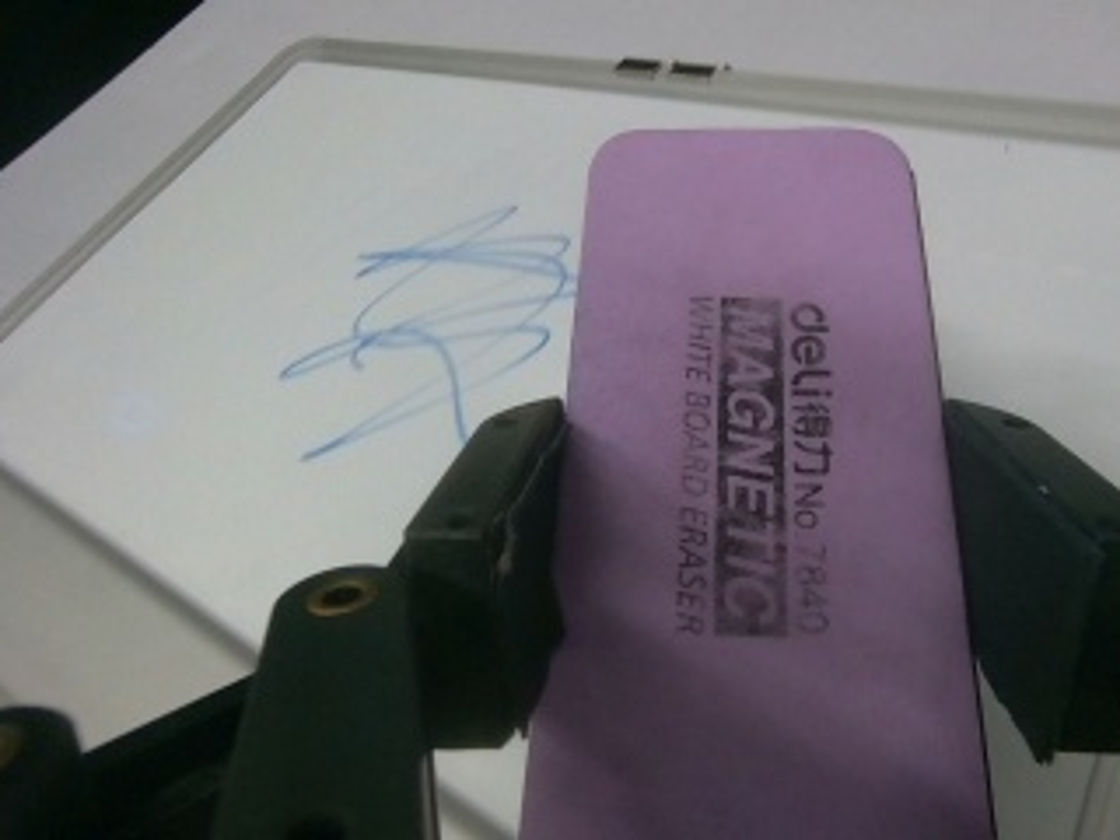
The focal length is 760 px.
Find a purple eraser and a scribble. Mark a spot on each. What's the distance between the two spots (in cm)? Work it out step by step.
Purple eraser: at (761, 708), depth ≈ 7.9 cm
Scribble: at (470, 285), depth ≈ 26.3 cm
Difference in the image plane ≈ 11.1 cm
Depth difference = 26.3 − 7.9 = 18.4 cm
Distance = √(difference in the image plane² + depth difference²) = √(11.1² + 18.4²) = 21.5 cm
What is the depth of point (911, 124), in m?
0.247
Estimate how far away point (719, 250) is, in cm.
10.0
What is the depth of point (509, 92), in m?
0.319
